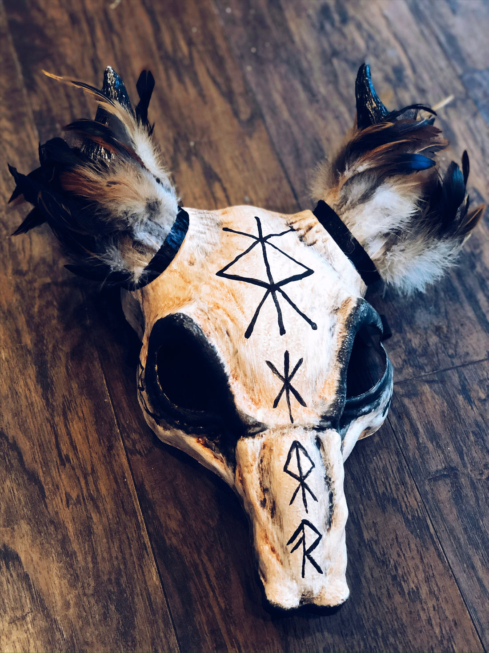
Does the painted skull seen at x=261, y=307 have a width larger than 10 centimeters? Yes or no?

yes

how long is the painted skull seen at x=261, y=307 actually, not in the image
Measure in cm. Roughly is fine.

36 centimeters

